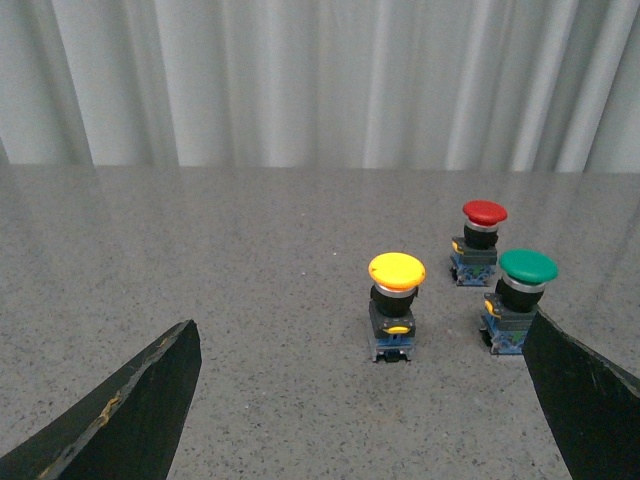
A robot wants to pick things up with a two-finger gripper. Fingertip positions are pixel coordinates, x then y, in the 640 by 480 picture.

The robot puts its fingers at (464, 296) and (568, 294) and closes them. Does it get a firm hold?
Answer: Yes

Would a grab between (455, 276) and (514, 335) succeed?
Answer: No

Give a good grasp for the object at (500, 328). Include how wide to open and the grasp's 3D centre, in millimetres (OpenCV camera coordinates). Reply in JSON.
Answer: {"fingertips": [[476, 284], [563, 310]], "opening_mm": 59, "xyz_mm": [145, 37, 290]}

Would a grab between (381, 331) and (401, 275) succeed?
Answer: Yes

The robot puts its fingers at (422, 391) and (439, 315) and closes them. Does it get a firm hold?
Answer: No

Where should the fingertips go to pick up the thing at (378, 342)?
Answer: [[351, 296], [435, 308]]

